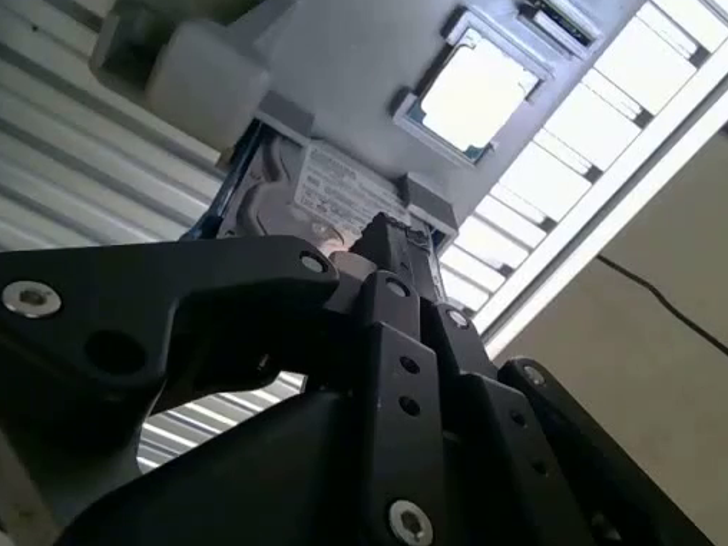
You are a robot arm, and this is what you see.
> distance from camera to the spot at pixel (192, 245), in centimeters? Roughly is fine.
roughly 10 centimeters
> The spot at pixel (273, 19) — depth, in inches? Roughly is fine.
roughly 10 inches
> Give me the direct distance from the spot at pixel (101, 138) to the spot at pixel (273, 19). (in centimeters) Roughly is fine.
roughly 14 centimeters
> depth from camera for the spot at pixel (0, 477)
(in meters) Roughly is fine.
roughly 0.06 meters
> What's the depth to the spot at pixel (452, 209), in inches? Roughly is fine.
roughly 13 inches
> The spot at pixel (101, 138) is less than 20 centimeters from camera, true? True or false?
false
